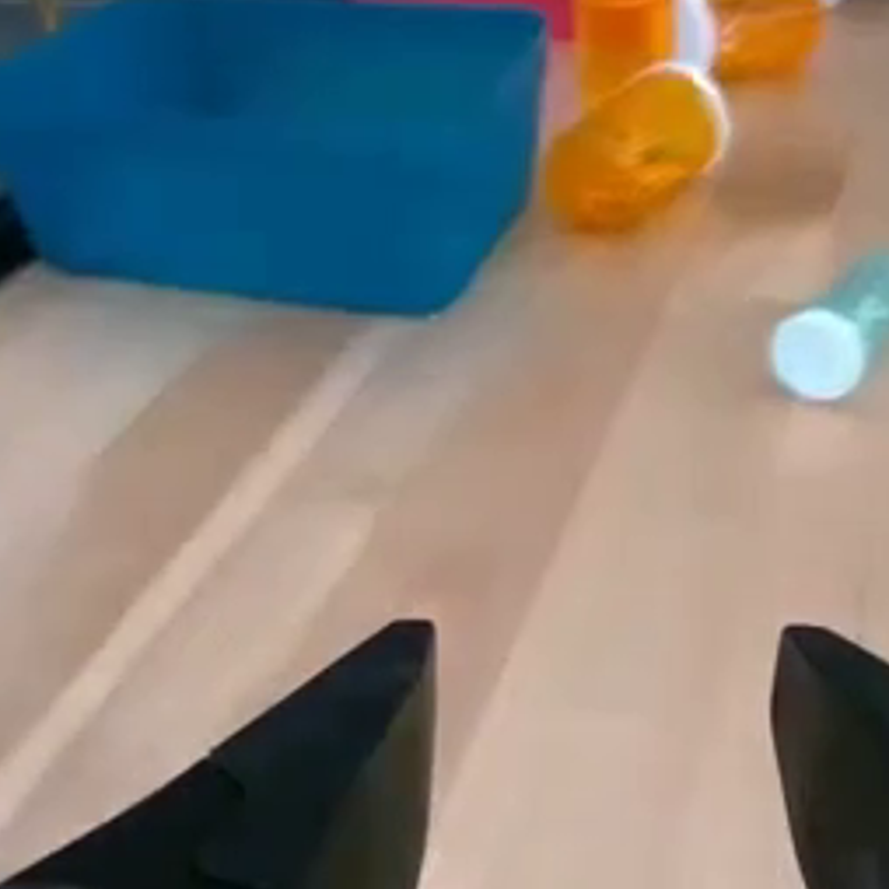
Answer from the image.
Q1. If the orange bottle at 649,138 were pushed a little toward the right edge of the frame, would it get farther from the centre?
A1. yes

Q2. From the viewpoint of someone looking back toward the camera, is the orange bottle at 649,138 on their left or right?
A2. left

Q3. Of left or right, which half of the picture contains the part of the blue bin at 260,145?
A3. left

